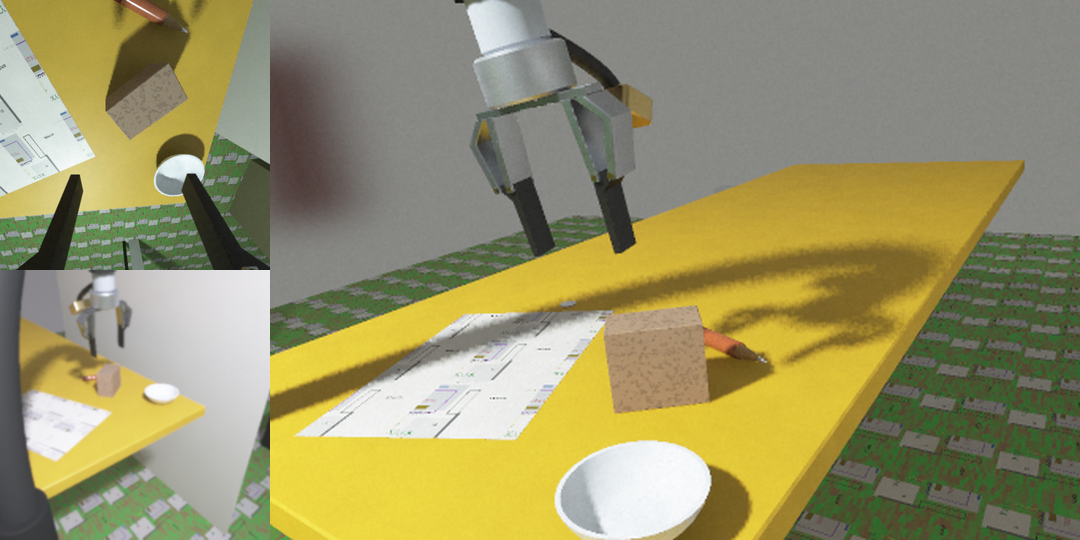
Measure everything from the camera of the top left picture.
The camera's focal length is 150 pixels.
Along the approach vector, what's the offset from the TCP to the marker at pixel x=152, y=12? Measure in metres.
0.150
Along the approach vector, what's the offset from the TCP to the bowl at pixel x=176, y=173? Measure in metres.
0.133
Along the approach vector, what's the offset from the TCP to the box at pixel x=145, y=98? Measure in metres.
0.080
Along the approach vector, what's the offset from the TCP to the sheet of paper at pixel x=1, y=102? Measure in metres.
0.132
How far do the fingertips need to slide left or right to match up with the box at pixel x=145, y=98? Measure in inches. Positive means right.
0.7
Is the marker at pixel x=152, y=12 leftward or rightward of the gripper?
right
